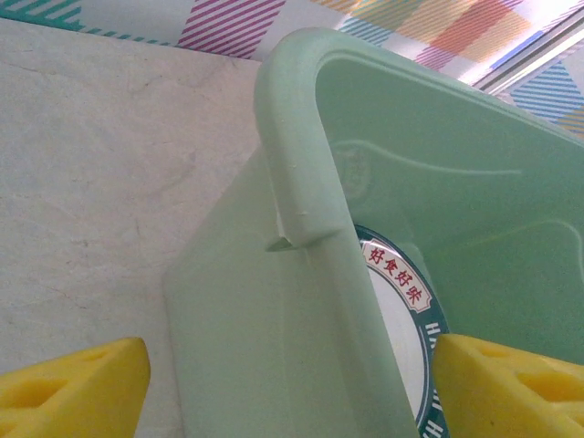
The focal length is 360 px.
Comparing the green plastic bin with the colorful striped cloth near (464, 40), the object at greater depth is the colorful striped cloth.
